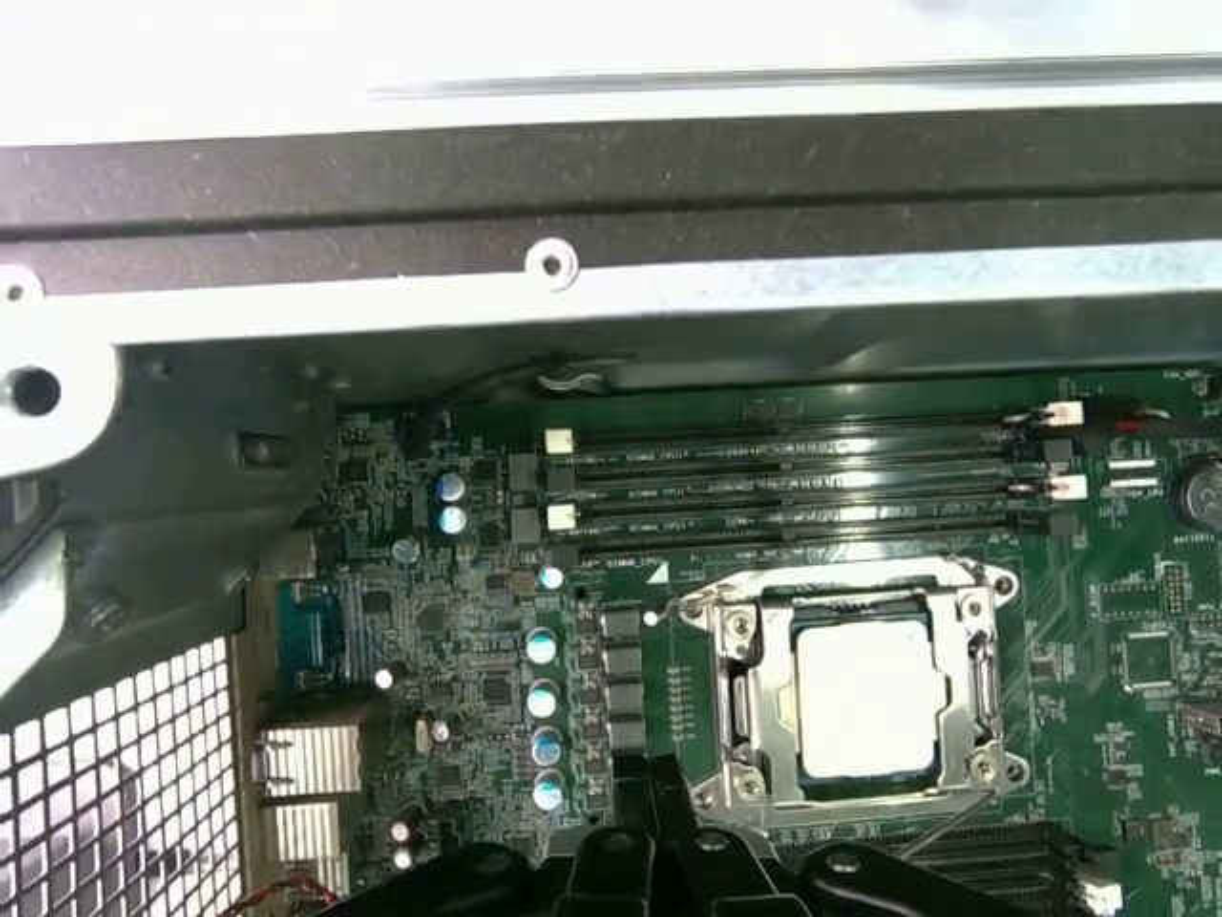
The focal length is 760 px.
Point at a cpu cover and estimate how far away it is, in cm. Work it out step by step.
Position in the image: (755, 686)
Endpoints: (717, 704), (997, 680)
Apparent span = √((997 - 717)² + (704 - 680)²) = 281 px
Real span ≈ 8.2 cm
Depth = focal length · real span / apparent span = 760 · 8.2 / 281 = 22.2 cm
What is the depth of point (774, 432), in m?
0.222
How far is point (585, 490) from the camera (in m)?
0.216
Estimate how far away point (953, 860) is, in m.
0.220
